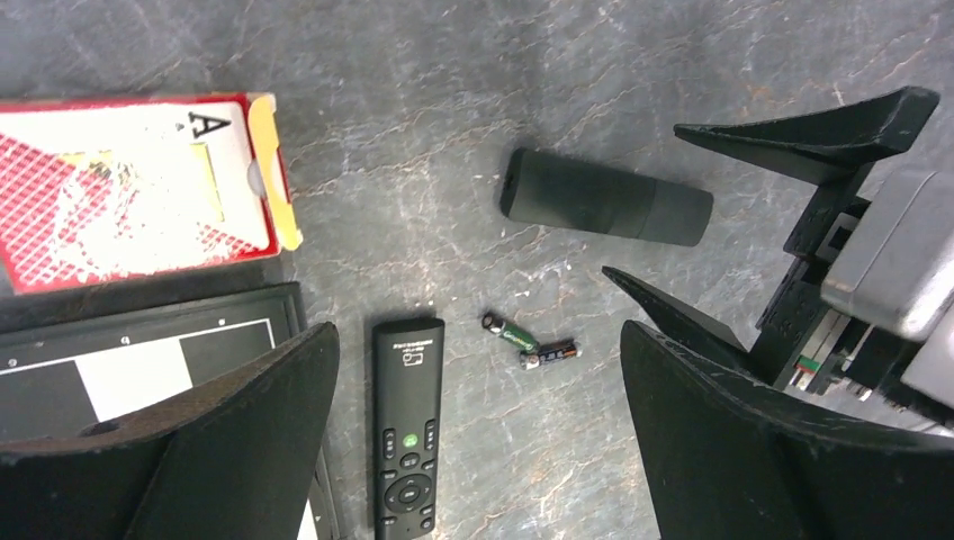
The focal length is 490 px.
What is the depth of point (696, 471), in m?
0.10
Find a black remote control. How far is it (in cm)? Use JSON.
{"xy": [408, 340], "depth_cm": 25.6}
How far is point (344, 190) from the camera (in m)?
0.23
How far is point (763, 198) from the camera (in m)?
0.35
